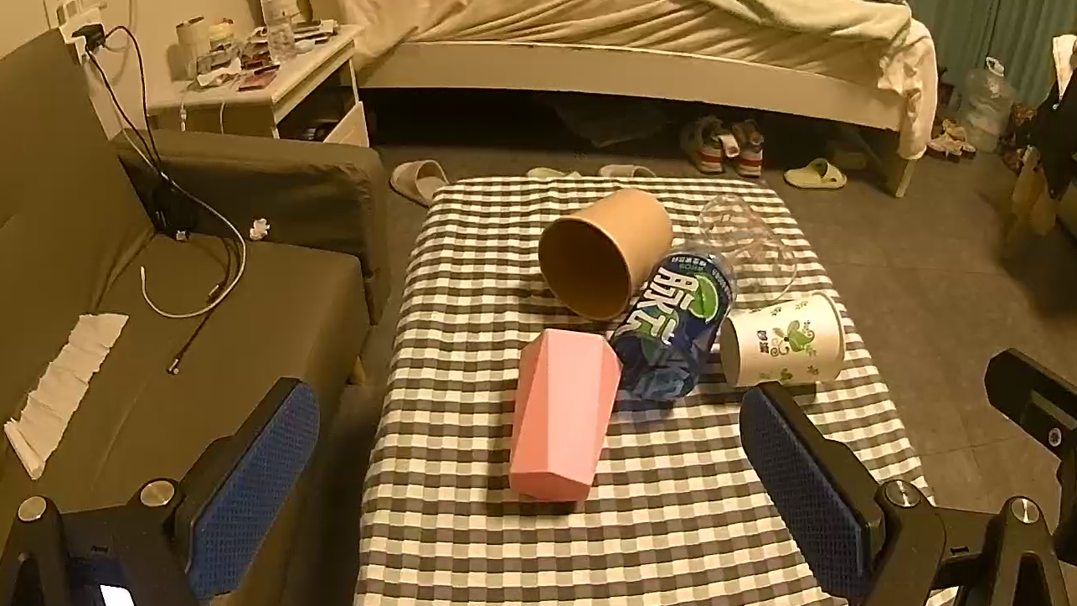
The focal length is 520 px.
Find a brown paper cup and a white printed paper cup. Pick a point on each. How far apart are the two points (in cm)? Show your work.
Brown paper cup: at (586, 251), depth ~ 42.8 cm
White printed paper cup: at (796, 339), depth ~ 32.1 cm
Offset in the image plane ~ 15.0 cm
Depth offset = 42.8 - 32.1 = 10.7 cm
Total distance = sqrt(offset in the image plane**2 + depth offset**2) = sqrt(15.0**2 + 10.7**2) = 18.4 cm
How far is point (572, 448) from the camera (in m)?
0.27
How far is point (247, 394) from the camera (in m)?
0.57
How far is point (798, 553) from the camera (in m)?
0.25
